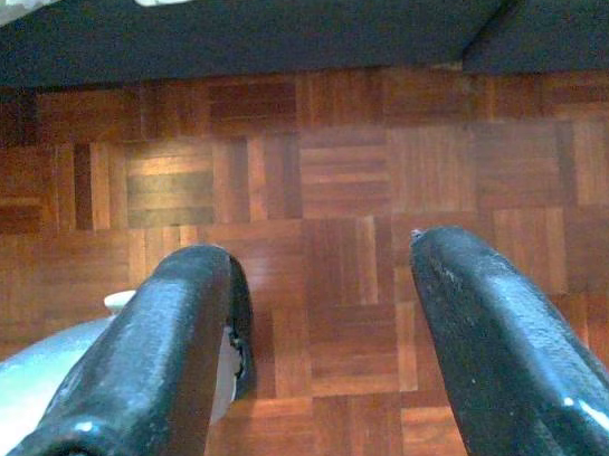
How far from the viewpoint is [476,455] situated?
0.240ft

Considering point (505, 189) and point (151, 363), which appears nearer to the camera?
point (151, 363)

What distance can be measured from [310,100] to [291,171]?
0.374 ft

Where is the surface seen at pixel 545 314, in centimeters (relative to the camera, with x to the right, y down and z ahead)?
(3.4, 1.2, 6.1)

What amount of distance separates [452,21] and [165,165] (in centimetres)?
44.6

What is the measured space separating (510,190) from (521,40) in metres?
0.226

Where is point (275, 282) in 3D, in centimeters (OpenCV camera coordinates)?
(-4.2, 8.1, 68.0)

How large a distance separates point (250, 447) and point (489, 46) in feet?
2.171

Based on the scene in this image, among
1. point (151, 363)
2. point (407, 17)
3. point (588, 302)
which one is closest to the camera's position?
point (151, 363)

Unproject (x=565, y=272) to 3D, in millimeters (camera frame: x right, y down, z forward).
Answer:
(407, 68, 680)

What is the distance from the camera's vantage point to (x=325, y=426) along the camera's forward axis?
67.8cm

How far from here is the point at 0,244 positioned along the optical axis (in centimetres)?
68.8

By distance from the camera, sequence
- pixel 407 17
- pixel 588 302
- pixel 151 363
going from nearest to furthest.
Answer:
pixel 151 363, pixel 407 17, pixel 588 302

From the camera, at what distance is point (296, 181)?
68.5 cm

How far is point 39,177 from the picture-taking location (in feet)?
2.264

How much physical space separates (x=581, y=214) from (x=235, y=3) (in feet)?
1.935

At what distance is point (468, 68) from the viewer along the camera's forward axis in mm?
669

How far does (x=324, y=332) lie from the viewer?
2.227 ft

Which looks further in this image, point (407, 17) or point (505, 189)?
point (505, 189)

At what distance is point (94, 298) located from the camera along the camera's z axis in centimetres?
68.2

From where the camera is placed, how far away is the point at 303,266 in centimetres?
68.1

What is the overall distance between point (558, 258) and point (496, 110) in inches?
9.85

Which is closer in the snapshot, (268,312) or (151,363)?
(151,363)
